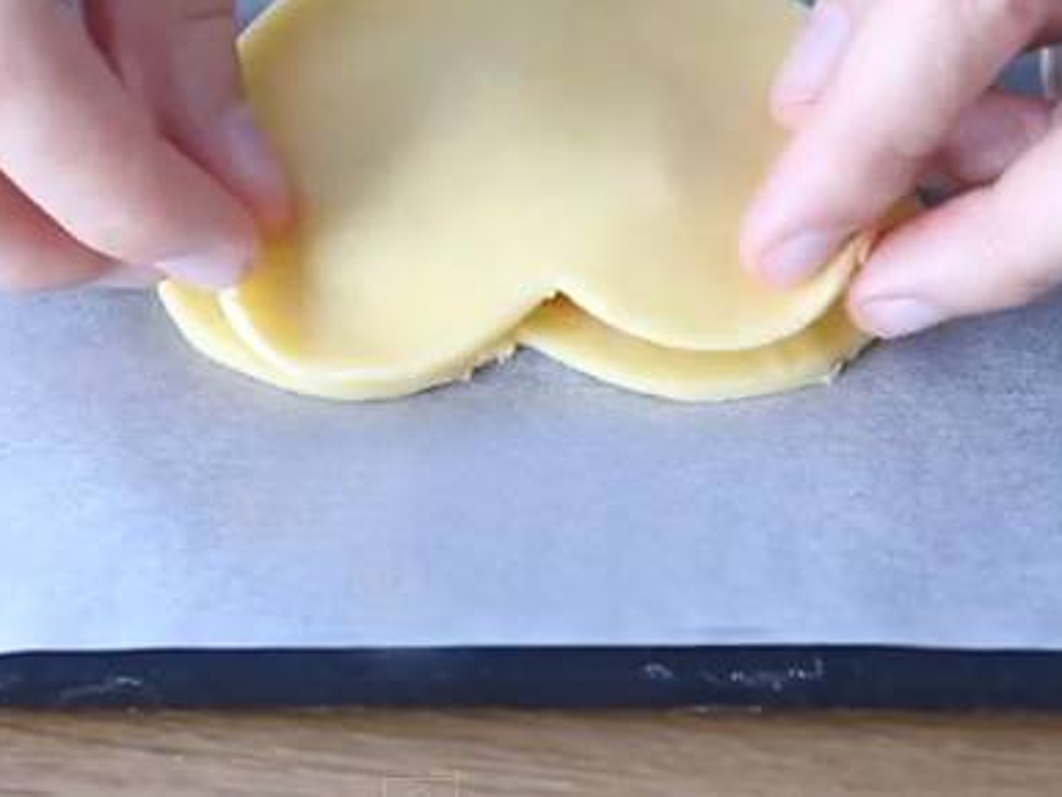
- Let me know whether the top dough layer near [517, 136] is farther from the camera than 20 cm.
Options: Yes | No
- Yes
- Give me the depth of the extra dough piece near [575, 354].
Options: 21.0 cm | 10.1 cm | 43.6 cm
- 43.6 cm
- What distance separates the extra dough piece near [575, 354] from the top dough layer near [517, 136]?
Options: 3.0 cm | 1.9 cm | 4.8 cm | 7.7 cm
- 3.0 cm
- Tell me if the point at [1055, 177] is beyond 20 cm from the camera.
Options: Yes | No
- Yes
